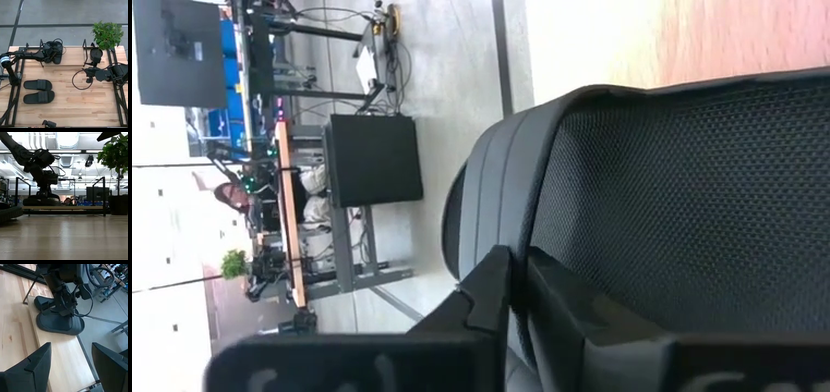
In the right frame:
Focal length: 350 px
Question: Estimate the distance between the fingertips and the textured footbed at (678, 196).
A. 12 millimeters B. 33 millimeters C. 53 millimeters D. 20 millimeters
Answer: C

